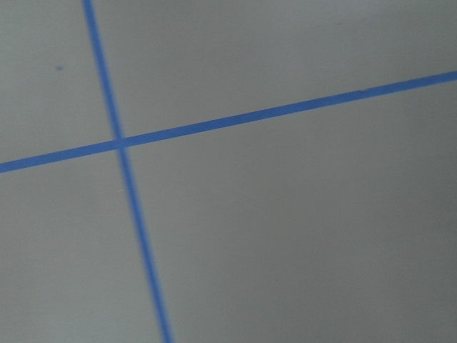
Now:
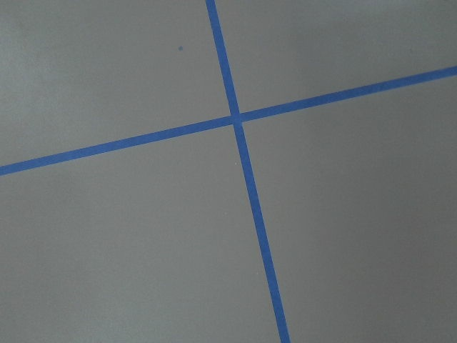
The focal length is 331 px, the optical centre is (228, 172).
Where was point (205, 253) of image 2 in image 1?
[90, 283]
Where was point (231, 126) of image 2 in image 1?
[116, 150]
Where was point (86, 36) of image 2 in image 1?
out of view
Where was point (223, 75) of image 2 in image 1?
[107, 97]
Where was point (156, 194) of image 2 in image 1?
[37, 223]
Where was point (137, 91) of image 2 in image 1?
[15, 114]
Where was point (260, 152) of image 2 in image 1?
[146, 178]
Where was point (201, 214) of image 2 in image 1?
[84, 243]
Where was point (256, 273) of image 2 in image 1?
[143, 302]
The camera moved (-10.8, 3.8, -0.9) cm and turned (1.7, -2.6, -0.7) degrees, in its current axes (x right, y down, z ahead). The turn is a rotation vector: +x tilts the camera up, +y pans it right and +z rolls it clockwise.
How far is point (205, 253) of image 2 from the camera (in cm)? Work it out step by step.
Match in image 1: (90, 283)
Lens distortion: small
With the camera's turn undone = (90, 283) rotated by (-1.7, 2.6, 0.7) degrees = (105, 290)
Shift in x = 105 - 205 = -100 px
Pixels from centre = 105 - 228 = -123 px
Depth = (focal length × move right - pixels from centre × move ahead) / shift = (331 × (-10.8) - (-123) × (-0.9)) / (-100) = (-3574.8 - 110.7) / (-100) = -3685.5 / (-100) = 36.9 cm
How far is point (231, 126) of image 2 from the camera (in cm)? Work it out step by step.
Match in image 1: (116, 150)
Lens distortion: small
With the camera's turn undone = (116, 150) rotated by (-1.7, 2.6, 0.7) degrees = (133, 159)
Shift in x = 133 - 231 = -98 px
Pixels from centre = 133 - 228 = -95 px
Depth = (focal length × move right - pixels from centre × move ahead) / shift = (331 × (-10.8) - (-95) × (-0.9)) / (-98) = (-3574.8 - 85.5) / (-98) = -3660.3 / (-98) = 37.4 cm
